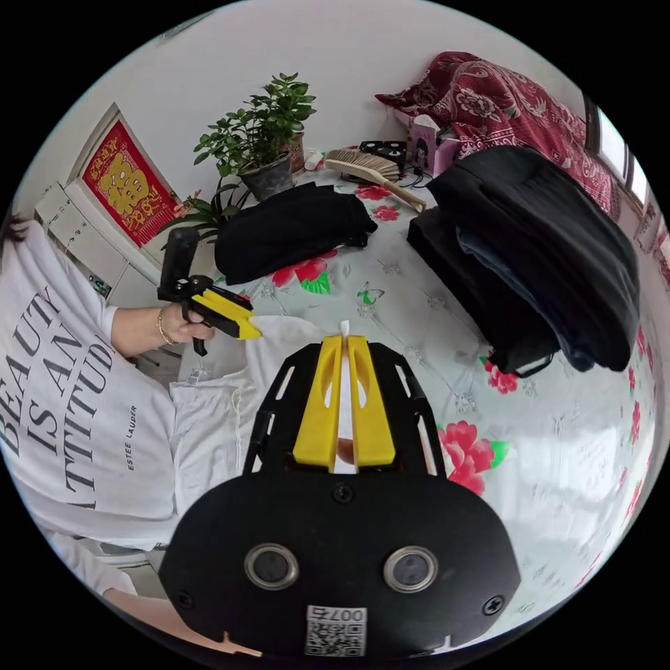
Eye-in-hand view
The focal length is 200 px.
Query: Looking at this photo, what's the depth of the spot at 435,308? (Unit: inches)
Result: 13.6 inches
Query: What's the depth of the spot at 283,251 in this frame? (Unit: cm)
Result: 42.1 centimetres
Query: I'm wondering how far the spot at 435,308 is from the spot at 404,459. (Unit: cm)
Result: 35.3 centimetres
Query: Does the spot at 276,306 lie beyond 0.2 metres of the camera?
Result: yes
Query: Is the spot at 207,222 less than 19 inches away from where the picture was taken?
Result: no
